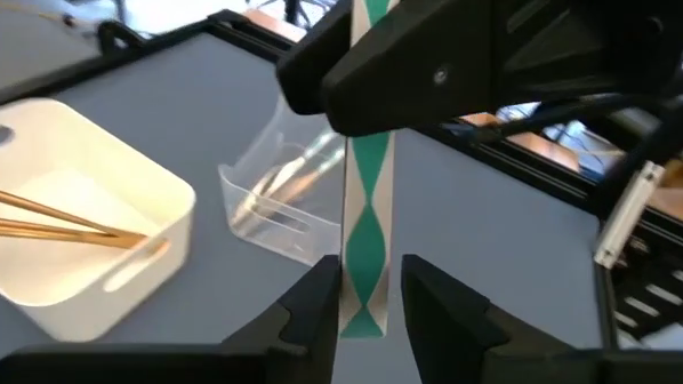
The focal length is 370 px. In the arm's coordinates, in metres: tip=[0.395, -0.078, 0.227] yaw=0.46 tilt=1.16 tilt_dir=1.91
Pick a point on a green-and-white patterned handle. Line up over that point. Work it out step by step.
Green-and-white patterned handle: at (364, 224)
Where the gripper would land: (368, 269)
Gap right in the image: about -0.007 m
Gap up in the image: about 0.002 m
Image right, in the arm's axes = (cos(yaw), sin(yaw)) = (cos(0.46), sin(0.46)) = (0.896, 0.444)
Image up, in the arm's axes = (-sin(yaw), cos(yaw)) = (-0.444, 0.896)
Move = gap right * image right + gap up * image up = -0.007 * (0.896, 0.444) + 0.002 * (-0.444, 0.896) = (-0.007, -0.001) m
Target = tip + move = (0.395, -0.078) + (-0.007, -0.001) = (0.388, -0.079) m
Distance to move = sqrt((-0.007)^2 + (-0.001)^2) = 0.007 m
Lined up to begin with (within 0.02 m)? 0.007 < 0.02, so yes
